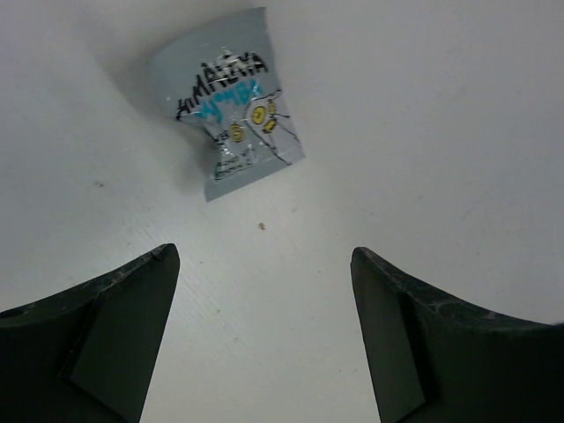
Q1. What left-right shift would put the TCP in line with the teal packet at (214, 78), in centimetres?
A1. Looks like 3.4 cm left.

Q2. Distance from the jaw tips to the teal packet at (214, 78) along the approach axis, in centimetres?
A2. Roughly 12.4 cm.

